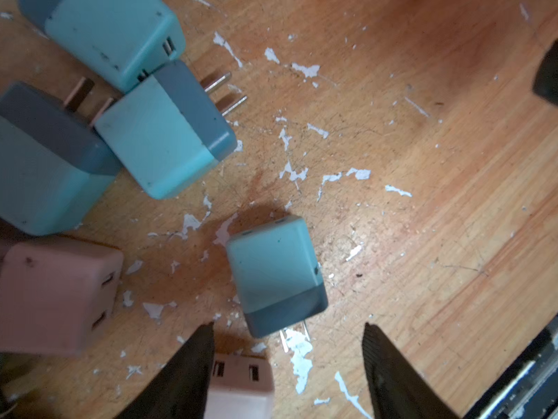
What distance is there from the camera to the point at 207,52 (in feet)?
0.408

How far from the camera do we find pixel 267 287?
0.358 ft

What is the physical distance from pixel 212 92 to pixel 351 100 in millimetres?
80

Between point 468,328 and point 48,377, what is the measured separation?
248 mm

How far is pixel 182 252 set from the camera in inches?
5.03

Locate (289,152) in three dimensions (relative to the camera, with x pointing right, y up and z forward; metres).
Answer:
(0.006, 0.031, 0.134)

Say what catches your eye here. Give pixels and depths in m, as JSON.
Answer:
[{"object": "table", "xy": [418, 181], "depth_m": 0.147}, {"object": "pink plug", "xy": [240, 388], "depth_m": 0.113}]

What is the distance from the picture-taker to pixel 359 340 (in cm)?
14.7

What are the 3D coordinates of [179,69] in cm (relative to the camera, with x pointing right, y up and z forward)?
(-4.2, 5.5, 9.8)

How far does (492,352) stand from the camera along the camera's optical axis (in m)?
0.163

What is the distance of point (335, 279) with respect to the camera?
5.61 inches

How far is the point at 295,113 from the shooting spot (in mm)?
133

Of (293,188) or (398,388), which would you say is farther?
(293,188)

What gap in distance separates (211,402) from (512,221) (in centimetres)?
21.3

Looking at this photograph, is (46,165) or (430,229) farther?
(430,229)

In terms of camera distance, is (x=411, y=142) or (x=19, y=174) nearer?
(x=19, y=174)

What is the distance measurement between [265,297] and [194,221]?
0.054m

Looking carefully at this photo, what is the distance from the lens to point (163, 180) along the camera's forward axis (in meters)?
0.101
